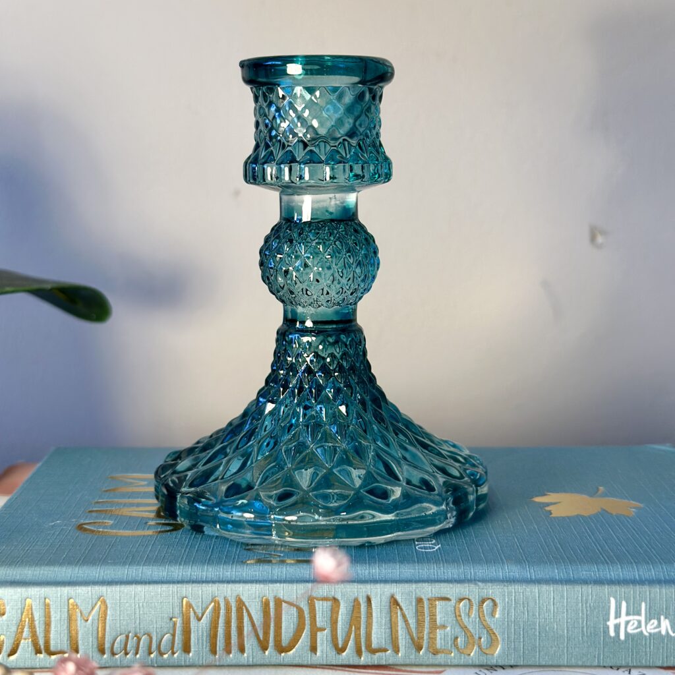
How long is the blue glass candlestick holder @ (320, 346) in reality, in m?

0.115 m

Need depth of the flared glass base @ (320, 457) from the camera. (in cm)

36.0 cm

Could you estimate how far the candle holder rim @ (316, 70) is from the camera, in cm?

35.0 cm

